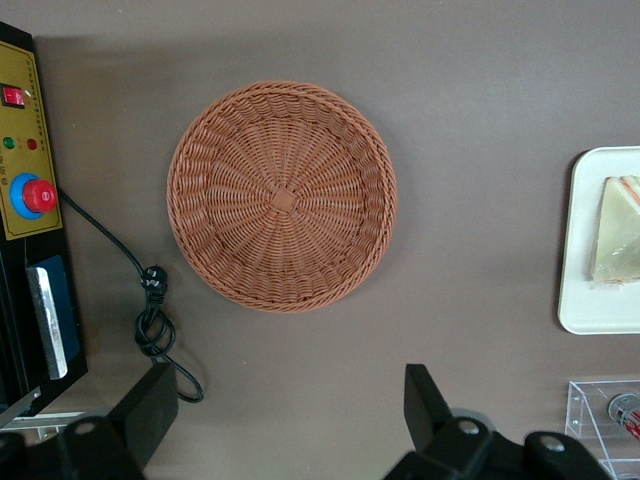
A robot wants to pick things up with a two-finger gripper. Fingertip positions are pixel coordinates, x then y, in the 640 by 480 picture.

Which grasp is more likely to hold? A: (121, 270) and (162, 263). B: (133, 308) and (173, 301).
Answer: B

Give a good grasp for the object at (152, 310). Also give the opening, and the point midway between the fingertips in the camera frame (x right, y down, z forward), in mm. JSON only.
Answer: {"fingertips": [[123, 313], [180, 308]], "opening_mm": 89, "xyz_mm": [-258, 99, 582]}

